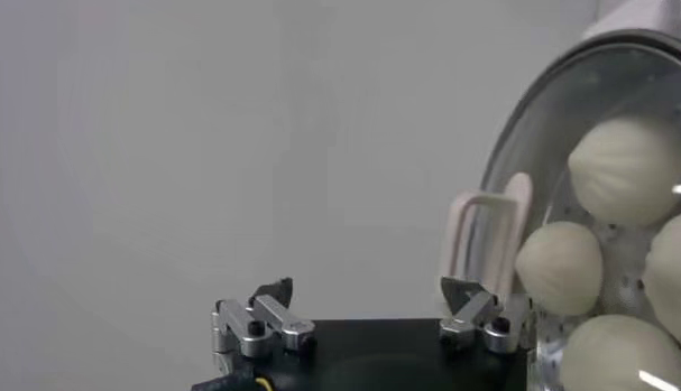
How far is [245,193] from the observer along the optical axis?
60.2 centimetres

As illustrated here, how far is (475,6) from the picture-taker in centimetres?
59.4

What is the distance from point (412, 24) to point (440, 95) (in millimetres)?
125

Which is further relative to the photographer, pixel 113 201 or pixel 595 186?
pixel 113 201

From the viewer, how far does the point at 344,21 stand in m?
0.596

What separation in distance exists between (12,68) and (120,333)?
1.550ft

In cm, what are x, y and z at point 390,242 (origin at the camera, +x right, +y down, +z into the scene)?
(8.2, 7.6, 59.3)

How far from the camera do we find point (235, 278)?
1.962 feet

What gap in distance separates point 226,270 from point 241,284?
34 mm

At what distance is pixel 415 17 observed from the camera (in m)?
0.594

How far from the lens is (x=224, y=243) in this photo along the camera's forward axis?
60.2 centimetres

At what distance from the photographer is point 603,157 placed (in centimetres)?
23.8

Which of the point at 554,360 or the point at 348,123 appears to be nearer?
the point at 554,360

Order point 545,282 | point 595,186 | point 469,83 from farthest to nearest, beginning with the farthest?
1. point 469,83
2. point 545,282
3. point 595,186

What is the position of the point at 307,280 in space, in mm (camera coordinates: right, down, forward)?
(-52, 137, 595)

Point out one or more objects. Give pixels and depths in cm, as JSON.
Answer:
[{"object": "cover", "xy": [546, 157], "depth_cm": 34.4}]

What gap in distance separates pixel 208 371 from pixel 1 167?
0.481 m

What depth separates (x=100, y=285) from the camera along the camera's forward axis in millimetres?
609
